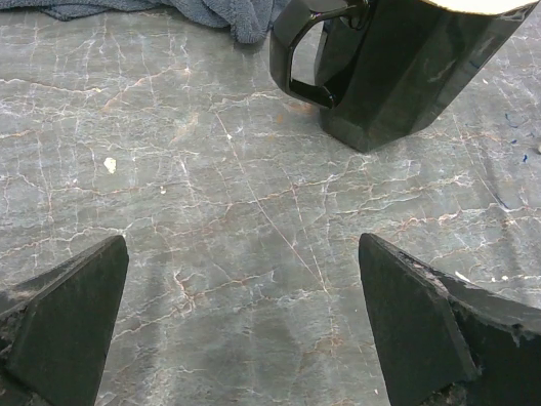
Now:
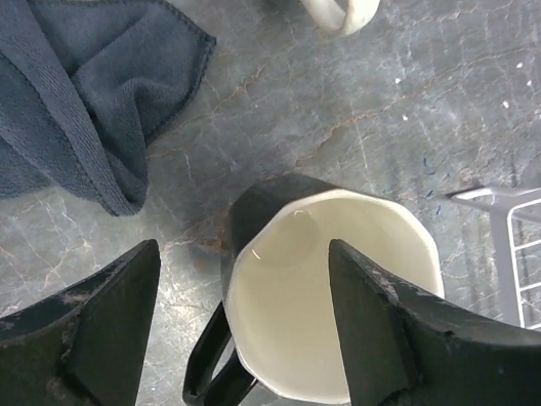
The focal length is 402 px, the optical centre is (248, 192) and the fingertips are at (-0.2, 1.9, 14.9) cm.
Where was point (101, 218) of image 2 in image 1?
[209, 59]
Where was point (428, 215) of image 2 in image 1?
[514, 159]
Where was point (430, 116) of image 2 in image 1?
[509, 87]
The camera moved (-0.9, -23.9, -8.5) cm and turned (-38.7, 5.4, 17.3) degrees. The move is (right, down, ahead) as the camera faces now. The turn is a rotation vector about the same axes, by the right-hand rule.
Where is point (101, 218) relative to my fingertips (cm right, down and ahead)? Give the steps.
Match in image 1: (209, 59)
Lens distortion: small
Corrected for the turn = (209, 59) rotated by (38.7, -5.4, -17.3) degrees = (-3, -382)
Disparity in y = -382 - 218 = -600 px
Pixels from centre = -382 - 192 = -574 px
Depth = (focal length · move down - pixels from centre · move ahead) / disparity = (402 · (-23.9) - (-574) · (-8.5)) / (-600) = (-9607.8 - 4879) / (-600) = -14486.8 / (-600) = 24.1 cm
Right of the camera = (x - centre x) · depth / focal length = (101 - 248) · 24.1 / 402 = -8.8 cm
Down from the camera = (y - centre y) · depth / focal length = (218 - 192) · 24.1 / 402 = 1.6 cm
Offset = (right, down, depth) - fingertips = (-8.8, 1.6, 24.1) - (-0.2, 1.9, 14.9) = (-8.6, -0.3, 9.2) cm
Between the fingers? no
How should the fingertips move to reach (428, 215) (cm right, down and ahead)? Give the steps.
Match in image 1: (514, 159)
Lens distortion: small
Corrected for the turn = (514, 159) rotated by (38.7, -5.4, -17.3) degrees = (487, -291)
Disparity in y = -291 - 215 = -506 px
Pixels from centre = -291 - 192 = -483 px
Depth = (focal length · move down - pixels from centre · move ahead) / disparity = (402 · (-23.9) - (-483) · (-8.5)) / (-506) = (-9607.8 - 4105.5) / (-506) = -13713.3 / (-506) = 27.1 cm
Right of the camera ≈ 12.3 cm
Down from the camera ≈ 1.6 cm
Offset = (right, down, depth) - fingertips = (12.3, 1.6, 27.1) - (-0.2, 1.9, 14.9) = (12.5, -0.3, 12.2) cm
Between the fingers? no
